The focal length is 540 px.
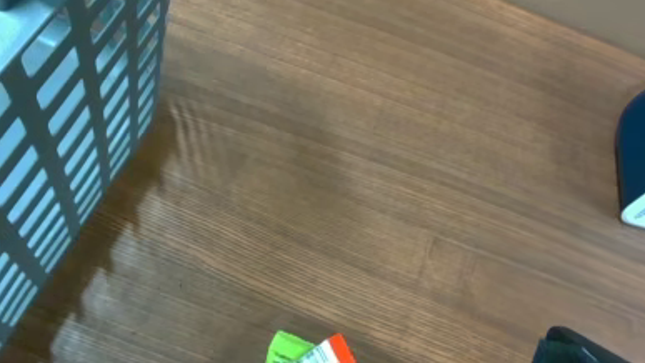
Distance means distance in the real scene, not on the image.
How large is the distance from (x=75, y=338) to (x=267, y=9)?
33.0 cm

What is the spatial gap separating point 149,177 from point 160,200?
0.071 ft

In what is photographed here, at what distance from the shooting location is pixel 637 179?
47.8cm

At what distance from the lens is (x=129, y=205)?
0.399m

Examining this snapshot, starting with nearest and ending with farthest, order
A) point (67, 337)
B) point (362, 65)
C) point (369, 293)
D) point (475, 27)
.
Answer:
point (67, 337), point (369, 293), point (362, 65), point (475, 27)

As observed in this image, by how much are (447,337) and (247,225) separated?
0.171 metres

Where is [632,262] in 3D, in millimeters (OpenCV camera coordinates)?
(257, 67, 479)

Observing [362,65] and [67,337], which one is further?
[362,65]

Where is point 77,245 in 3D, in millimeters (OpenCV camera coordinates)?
(-178, 47, 378)

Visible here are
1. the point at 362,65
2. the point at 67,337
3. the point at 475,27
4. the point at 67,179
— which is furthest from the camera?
the point at 475,27

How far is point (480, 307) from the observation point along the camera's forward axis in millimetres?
431

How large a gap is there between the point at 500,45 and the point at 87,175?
417mm

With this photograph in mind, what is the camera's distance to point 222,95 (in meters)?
0.456

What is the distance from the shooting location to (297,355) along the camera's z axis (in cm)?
37.1

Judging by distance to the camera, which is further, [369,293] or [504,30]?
[504,30]

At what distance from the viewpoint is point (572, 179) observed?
1.643 feet

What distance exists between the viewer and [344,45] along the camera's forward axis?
1.662 ft

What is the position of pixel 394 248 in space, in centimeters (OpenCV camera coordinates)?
(5.5, 5.3, 43.4)

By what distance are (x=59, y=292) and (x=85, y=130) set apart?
161 mm

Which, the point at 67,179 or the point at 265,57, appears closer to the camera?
the point at 67,179

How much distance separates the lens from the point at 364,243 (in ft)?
1.411

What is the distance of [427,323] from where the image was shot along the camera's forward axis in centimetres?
41.6

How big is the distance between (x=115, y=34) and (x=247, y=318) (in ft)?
0.742
